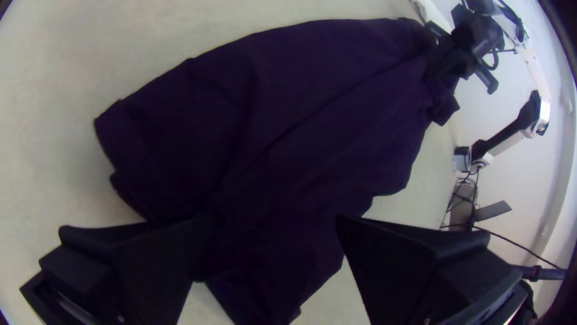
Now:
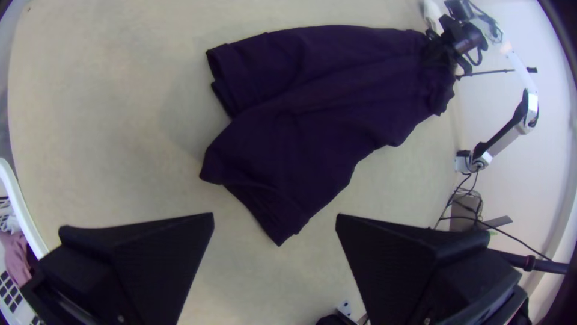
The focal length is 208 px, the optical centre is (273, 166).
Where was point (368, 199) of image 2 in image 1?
hidden
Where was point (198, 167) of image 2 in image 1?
hidden
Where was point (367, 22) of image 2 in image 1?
[354, 12]
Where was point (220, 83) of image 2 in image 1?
[122, 174]
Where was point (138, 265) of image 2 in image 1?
on the gripper
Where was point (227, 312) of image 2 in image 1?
out of view
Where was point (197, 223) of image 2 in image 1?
on the gripper
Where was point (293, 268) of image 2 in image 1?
out of view
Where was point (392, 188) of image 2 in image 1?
hidden
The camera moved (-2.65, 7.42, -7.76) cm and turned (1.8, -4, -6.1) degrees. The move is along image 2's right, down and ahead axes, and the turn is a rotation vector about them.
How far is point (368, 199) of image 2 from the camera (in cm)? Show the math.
Same point in image 1: hidden, so can't triangulate
Estimated depth ≈ 28.1 cm
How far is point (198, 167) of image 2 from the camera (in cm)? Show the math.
Same point in image 1: hidden, so can't triangulate
Estimated depth ≈ 18.0 cm
